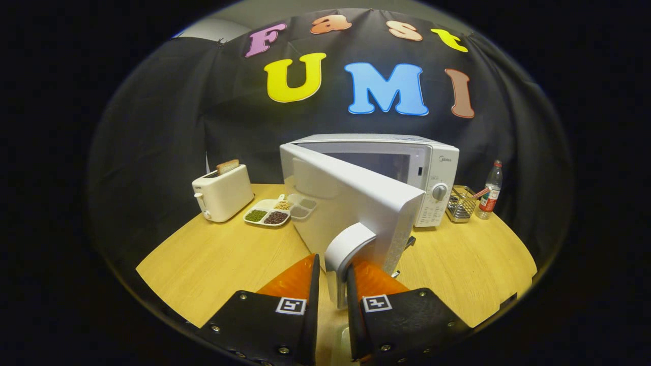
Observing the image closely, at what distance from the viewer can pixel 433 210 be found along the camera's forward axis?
0.353 metres

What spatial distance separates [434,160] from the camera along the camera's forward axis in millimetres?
300

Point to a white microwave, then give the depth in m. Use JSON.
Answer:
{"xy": [432, 168], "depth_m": 0.309}

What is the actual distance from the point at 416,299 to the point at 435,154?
330mm

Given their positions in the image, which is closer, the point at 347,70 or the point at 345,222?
the point at 345,222

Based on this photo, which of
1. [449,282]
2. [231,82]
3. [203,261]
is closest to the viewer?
[449,282]

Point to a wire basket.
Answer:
(460, 203)

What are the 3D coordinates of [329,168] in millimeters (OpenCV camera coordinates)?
(-1, -26, 174)

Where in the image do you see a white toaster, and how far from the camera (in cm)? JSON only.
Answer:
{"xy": [222, 193], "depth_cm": 46.4}

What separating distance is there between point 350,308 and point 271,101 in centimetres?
86.2

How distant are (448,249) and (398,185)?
0.334 metres

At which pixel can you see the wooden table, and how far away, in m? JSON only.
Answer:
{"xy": [213, 260], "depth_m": 0.313}

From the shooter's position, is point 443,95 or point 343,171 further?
point 443,95

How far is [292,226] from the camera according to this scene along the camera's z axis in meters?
0.456

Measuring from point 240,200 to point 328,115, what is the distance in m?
0.539

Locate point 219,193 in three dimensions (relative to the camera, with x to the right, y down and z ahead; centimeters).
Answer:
(-35.5, 1.4, 45.0)

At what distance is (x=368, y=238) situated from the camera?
0.117 meters

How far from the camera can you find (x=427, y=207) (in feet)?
1.156

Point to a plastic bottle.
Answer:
(494, 193)

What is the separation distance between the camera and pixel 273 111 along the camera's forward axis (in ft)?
2.223

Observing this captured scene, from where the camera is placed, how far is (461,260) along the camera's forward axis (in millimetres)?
256

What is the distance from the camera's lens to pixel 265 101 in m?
0.657
